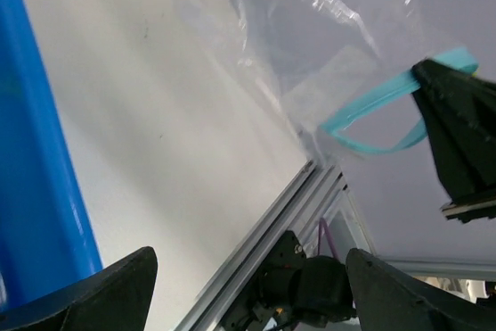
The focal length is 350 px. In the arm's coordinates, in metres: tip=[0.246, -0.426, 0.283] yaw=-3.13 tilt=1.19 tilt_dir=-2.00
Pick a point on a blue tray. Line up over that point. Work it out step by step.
Blue tray: at (44, 252)
Going straight down, the gripper lands at: (104, 254)
Offset right in the image ≈ -0.028 m
Offset up in the image ≈ 0.001 m
Image right, in the arm's axes = (cos(yaw), sin(yaw)) = (cos(-3.13), sin(-3.13)) = (-1.000, -0.012)
Image up, in the arm's axes = (-sin(yaw), cos(yaw)) = (0.012, -1.000)
Move = offset right · image right + offset up · image up = -0.028 · (-1.000, -0.012) + 0.001 · (0.012, -1.000) = (0.028, -0.001) m
Goal = tip + move = (0.246, -0.426) + (0.028, -0.001) = (0.274, -0.427) m
Length of the move = √(0.028² + (-0.001)²) = 0.028 m
Lined up already (within 0.02 m)? 0.028 ≥ 0.02, so no
